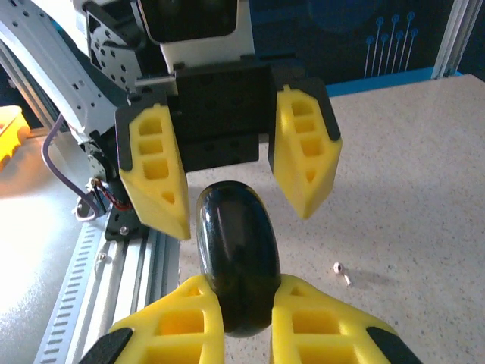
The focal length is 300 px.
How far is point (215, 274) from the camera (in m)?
0.077
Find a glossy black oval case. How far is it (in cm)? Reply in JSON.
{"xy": [236, 249], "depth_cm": 7.7}
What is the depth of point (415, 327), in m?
0.326
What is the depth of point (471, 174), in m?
0.480
